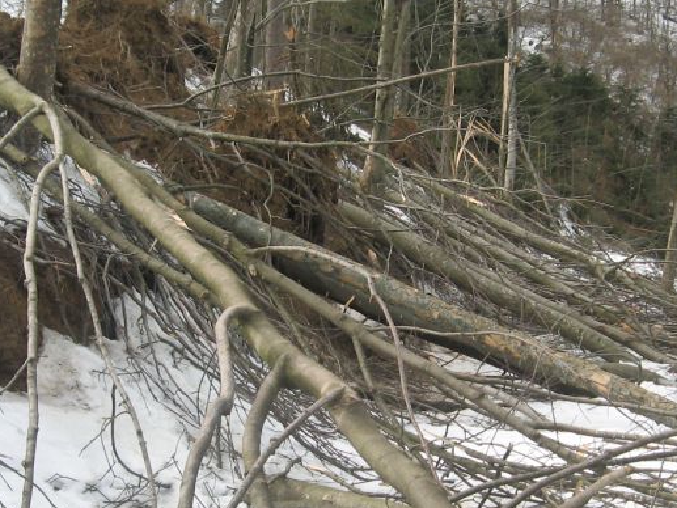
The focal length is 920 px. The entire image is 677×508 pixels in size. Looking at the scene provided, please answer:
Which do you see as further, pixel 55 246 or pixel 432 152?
pixel 432 152

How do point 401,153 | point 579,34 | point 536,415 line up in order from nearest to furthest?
point 536,415 < point 401,153 < point 579,34

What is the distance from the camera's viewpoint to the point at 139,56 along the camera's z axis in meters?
5.91

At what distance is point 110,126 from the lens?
5208 millimetres

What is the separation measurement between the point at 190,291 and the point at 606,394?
1.78 metres

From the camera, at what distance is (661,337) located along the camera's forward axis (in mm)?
5184

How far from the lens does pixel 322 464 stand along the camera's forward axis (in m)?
4.04

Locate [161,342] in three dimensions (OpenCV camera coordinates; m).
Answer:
(-0.85, 0.43, 4.43)

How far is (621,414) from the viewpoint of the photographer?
356 centimetres

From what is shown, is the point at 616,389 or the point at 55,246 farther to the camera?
the point at 55,246

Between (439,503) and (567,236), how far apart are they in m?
4.54

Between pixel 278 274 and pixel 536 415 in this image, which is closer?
pixel 536 415

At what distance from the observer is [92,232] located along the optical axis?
4531 mm

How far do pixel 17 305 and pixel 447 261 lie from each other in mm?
2349

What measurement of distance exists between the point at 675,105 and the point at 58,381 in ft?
57.0

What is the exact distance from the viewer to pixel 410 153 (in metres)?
7.45

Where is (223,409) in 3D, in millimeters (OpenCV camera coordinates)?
(-294, 397, 2345)

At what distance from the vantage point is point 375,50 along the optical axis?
315 inches

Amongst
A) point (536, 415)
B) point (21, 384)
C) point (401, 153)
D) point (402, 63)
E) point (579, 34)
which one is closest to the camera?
point (536, 415)

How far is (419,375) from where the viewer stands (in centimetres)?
442

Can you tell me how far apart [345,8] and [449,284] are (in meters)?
7.84

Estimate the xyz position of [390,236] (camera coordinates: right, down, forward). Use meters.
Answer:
(0.31, -0.10, 5.42)

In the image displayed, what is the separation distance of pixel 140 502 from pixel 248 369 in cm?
76
